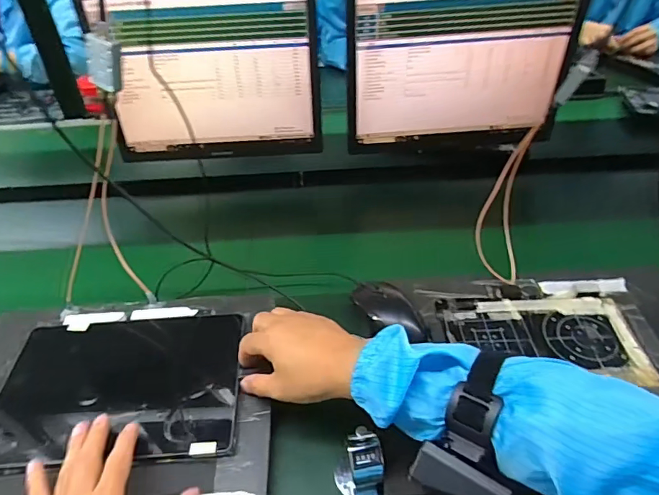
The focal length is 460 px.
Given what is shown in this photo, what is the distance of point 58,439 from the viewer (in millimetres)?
450

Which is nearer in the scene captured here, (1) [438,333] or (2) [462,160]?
(1) [438,333]

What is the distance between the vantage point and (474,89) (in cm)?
77.7

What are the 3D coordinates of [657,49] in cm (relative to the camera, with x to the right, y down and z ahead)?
(82.3, -49.7, 117.8)

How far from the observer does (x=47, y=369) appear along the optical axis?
0.503m

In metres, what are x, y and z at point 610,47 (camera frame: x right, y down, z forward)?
(0.727, -0.519, 1.213)

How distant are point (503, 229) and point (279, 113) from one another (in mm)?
411

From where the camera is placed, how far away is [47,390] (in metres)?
0.485

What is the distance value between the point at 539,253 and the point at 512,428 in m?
0.454

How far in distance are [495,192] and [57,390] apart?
539mm

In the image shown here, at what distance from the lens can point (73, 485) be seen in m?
0.380

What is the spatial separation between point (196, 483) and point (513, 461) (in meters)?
0.272

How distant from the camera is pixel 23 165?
1.057 metres

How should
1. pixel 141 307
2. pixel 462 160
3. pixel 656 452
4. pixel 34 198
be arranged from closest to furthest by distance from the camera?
pixel 656 452, pixel 141 307, pixel 462 160, pixel 34 198

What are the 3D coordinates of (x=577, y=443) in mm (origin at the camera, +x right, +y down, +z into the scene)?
(151, 120, 290)

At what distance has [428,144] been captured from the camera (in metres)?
0.829

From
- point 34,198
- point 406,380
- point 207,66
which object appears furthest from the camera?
point 34,198

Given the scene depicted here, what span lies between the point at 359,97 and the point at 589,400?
59.0cm

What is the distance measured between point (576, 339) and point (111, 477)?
18.99 inches

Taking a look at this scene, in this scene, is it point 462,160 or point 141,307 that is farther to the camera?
point 462,160

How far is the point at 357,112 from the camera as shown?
781 millimetres

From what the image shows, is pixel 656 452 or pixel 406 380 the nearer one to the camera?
pixel 656 452

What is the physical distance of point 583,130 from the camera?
3.673 feet
